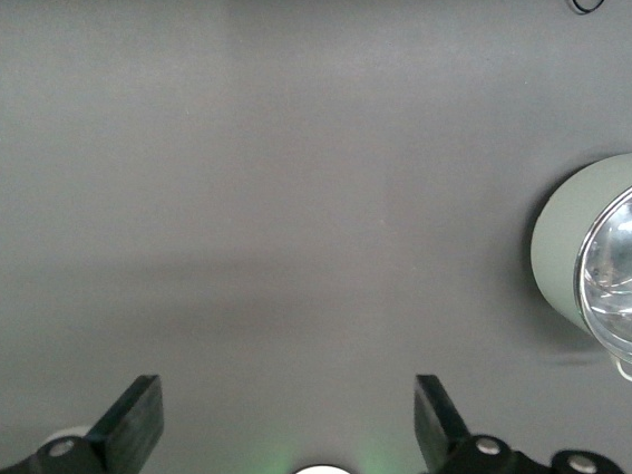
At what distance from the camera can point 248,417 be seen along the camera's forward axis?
69.5 cm

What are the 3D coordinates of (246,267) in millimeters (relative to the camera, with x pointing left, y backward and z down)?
(101, -632, 44)

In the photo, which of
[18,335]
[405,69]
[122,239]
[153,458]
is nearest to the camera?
[405,69]

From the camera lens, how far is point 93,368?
67.6 cm

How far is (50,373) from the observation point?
0.680 metres

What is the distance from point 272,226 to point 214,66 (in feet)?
0.749

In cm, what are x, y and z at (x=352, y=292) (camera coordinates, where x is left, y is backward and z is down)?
(-5.4, -64.1, 8.3)

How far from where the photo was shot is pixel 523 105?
0.574 m

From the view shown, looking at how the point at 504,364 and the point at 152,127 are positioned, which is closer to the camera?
the point at 152,127

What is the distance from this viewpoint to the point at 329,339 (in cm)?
65.9

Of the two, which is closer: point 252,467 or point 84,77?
point 84,77

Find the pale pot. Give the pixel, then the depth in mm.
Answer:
[606, 261], 592 mm

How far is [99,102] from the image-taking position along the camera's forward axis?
1.890ft

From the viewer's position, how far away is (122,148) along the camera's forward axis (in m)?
0.591

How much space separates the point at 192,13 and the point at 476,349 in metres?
0.622

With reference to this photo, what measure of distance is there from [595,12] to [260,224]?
0.512 meters

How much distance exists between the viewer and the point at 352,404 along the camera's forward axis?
27.04 inches

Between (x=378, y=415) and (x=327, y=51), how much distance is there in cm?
55.0
